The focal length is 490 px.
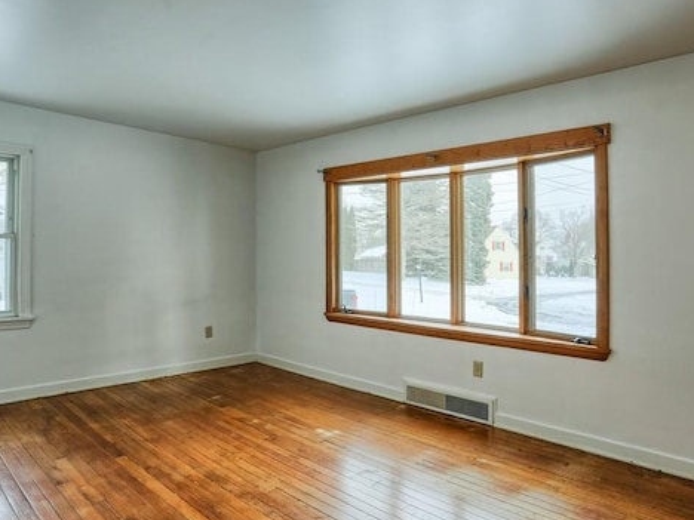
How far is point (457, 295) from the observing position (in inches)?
166

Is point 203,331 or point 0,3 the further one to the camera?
point 203,331

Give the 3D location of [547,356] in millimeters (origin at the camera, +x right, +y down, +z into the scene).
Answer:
(1404, 675, 3517)

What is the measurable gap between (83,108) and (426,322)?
137 inches

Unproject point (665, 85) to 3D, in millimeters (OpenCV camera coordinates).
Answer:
(1918, -1059, 3028)

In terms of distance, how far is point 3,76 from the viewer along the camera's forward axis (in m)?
3.33

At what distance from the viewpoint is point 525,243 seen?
375cm

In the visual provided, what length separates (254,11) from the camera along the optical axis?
242 cm

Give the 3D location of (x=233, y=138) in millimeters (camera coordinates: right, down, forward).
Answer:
(-1211, -1293, 5166)

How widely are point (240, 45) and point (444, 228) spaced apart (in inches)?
90.8

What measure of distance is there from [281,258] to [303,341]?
97 centimetres

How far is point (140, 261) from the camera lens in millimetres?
4810

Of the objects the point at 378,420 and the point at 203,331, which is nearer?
the point at 378,420

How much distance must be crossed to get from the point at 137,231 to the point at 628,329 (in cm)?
424

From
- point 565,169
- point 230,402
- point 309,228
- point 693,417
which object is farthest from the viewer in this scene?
point 309,228

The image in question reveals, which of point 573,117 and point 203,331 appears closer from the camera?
point 573,117

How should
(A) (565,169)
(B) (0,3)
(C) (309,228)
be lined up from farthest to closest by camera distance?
(C) (309,228)
(A) (565,169)
(B) (0,3)

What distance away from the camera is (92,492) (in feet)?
8.47

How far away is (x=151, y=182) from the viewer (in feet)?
16.1

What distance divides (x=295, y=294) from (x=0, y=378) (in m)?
2.76

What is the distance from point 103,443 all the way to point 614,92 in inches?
160

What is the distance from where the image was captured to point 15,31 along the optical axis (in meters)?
2.63

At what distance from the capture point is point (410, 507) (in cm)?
253
